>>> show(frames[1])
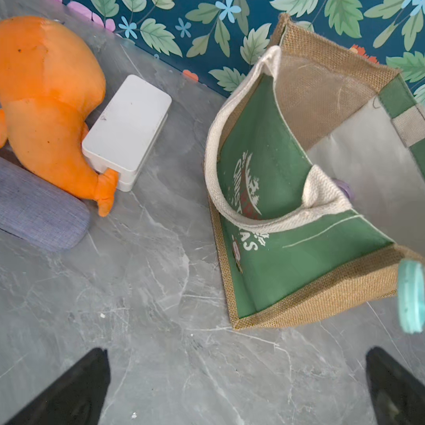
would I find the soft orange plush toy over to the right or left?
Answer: left
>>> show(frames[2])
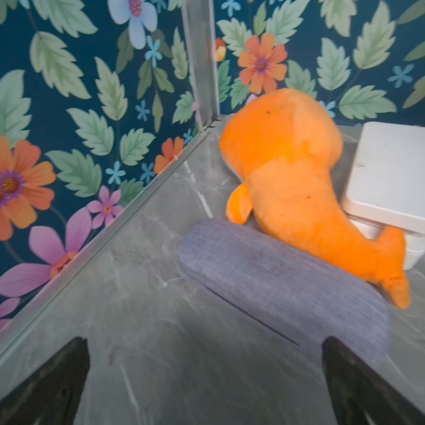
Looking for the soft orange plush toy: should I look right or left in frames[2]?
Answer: right
